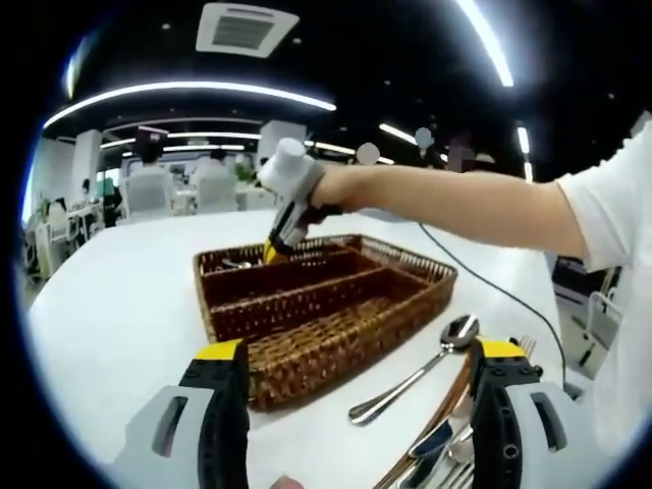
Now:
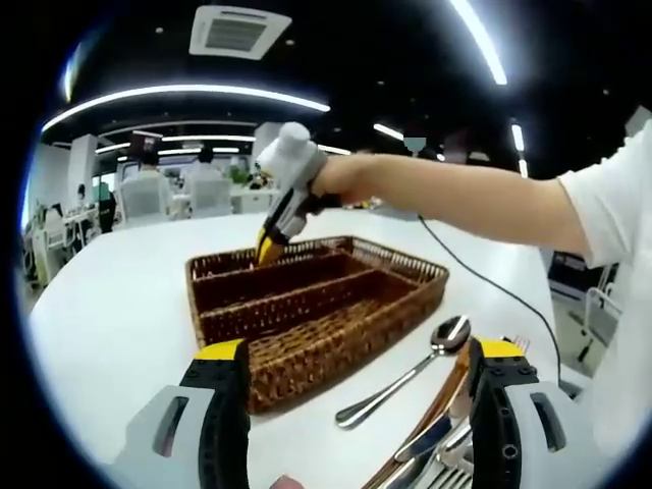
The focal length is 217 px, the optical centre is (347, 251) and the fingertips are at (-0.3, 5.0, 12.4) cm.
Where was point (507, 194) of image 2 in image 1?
[505, 199]
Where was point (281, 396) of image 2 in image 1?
[294, 393]
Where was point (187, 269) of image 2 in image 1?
[195, 264]
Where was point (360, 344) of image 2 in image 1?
[372, 341]
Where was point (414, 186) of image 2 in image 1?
[411, 195]
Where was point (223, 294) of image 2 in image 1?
[233, 290]
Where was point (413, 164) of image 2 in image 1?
[410, 174]
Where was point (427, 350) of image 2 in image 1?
[437, 348]
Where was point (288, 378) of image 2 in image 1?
[302, 374]
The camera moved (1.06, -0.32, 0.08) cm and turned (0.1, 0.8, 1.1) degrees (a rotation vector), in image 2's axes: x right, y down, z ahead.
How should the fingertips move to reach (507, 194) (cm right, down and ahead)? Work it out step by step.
Match in image 1: (505, 199)
Lens distortion: too large to triangulate
Estimated depth ≈ 19.4 cm
Right of the camera ≈ 18.6 cm
Down from the camera ≈ -6.6 cm
Offset = (right, down, depth) − fingertips = (18.6, -6.6, 19.4) − (-0.3, 5.0, 12.4) = (18.9, -11.6, 7.0) cm
Between the fingers? no
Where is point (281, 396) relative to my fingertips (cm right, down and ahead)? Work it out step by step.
Match in image 1: (294, 393)
Lens distortion: too large to triangulate
Estimated depth ≈ 13.5 cm
Right of the camera ≈ -5.1 cm
Down from the camera ≈ 11.3 cm
Offset = (right, down, depth) − fingertips = (-5.1, 11.3, 13.5) − (-0.3, 5.0, 12.4) = (-4.8, 6.3, 1.1) cm
Between the fingers? no
